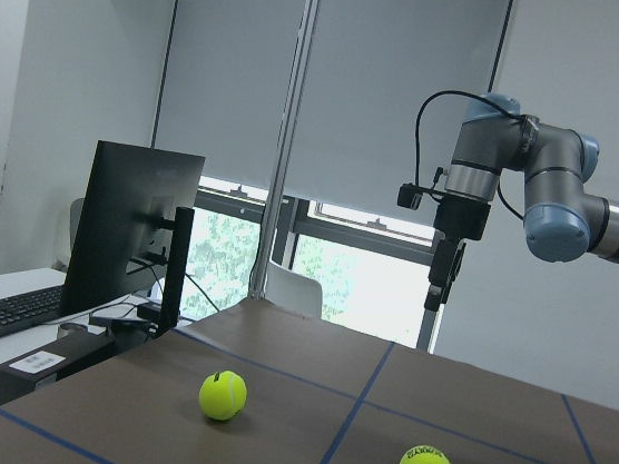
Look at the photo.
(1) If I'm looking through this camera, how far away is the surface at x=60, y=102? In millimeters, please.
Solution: Estimated at 2174 mm.
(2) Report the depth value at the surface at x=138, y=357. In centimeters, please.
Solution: It's roughly 88.3 cm from the lens.
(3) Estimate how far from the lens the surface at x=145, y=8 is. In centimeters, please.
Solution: Its depth is about 256.1 cm.
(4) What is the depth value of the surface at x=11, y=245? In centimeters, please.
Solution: 209.9 cm from the camera.
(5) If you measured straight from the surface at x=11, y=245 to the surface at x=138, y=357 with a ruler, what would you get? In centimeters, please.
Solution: I get 153.2 cm.
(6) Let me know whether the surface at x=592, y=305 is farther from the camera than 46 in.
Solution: Yes
